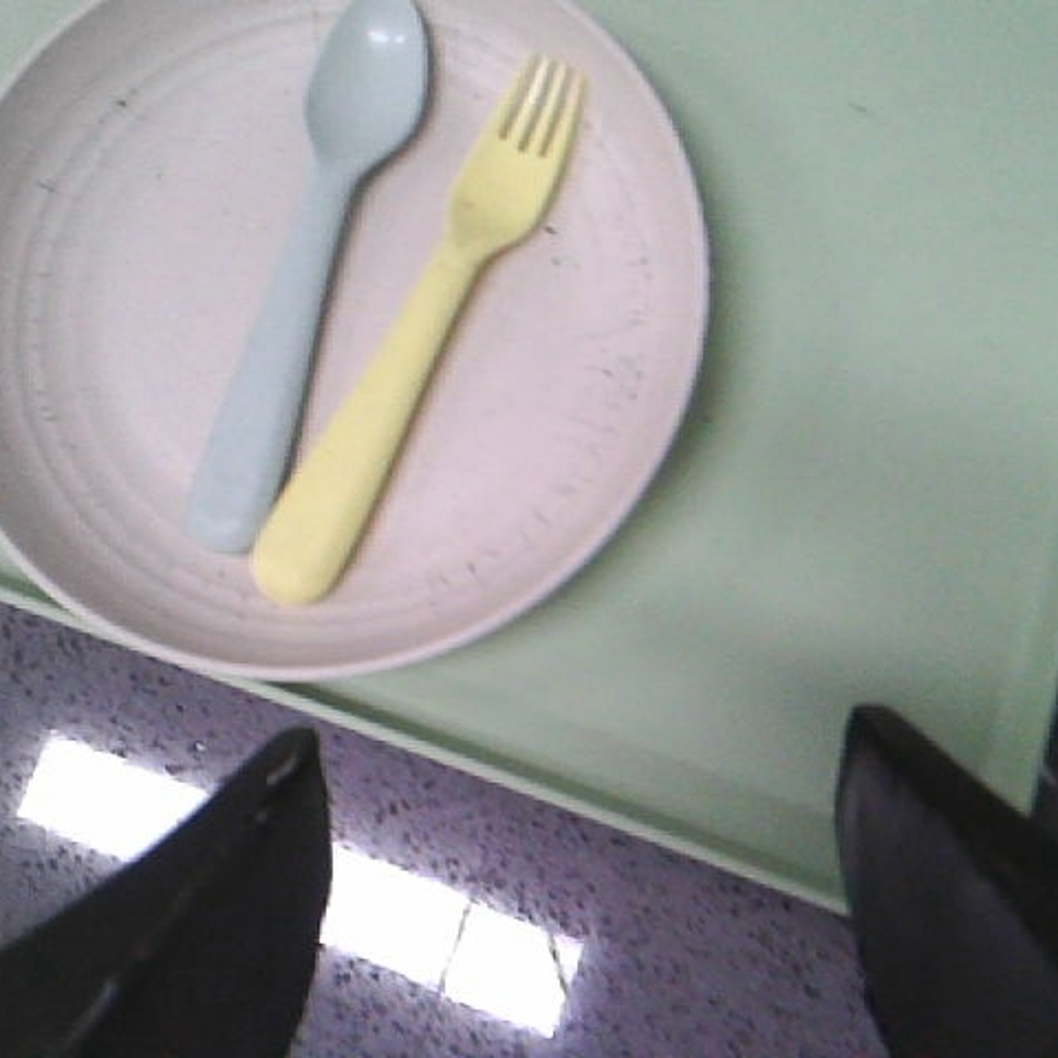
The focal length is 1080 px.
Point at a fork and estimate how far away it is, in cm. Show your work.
Location: (508, 181)
Endpoints: (275, 600), (570, 68)
Size in pixels = sqrt((570 - 275)**2 + (600 - 68)**2) = 608 px
Real size ~ 16.2 cm
Distance from the camera = focal length * real size / size in pixels = 1080 * 16.2 / 608 = 28.8 cm
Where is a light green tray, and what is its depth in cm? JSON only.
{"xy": [940, 177], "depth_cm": 30.0}
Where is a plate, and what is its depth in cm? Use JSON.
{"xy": [126, 188], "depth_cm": 30.5}
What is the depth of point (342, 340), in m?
0.293
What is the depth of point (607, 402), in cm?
28.5
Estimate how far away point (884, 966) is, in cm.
10.2
